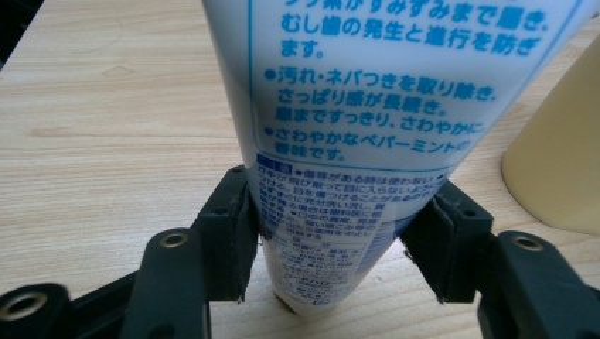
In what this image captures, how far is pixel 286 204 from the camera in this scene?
0.216 feet

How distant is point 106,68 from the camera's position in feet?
0.74

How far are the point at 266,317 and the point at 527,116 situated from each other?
0.24 m

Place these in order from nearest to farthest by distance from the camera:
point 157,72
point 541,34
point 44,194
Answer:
point 541,34 < point 44,194 < point 157,72

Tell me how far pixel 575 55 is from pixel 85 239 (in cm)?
41.7

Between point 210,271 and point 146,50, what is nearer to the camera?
point 210,271

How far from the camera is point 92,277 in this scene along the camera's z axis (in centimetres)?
14.1

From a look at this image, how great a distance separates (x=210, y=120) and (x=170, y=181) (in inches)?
1.99

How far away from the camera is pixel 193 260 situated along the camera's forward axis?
6.1 centimetres

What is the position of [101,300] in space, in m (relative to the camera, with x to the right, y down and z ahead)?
(-0.041, 0.027, 0.062)

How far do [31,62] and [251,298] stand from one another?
0.766ft

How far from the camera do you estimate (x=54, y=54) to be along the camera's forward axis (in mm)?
228

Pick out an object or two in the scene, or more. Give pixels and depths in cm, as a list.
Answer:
- toothpaste tube (368,106): 4.6 cm

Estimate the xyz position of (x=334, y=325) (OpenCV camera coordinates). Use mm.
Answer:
(16, 71, 139)

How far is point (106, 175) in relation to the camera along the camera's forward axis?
0.567ft

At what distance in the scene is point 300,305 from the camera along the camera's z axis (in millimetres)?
107

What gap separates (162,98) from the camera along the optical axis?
212mm

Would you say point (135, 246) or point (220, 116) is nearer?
point (135, 246)
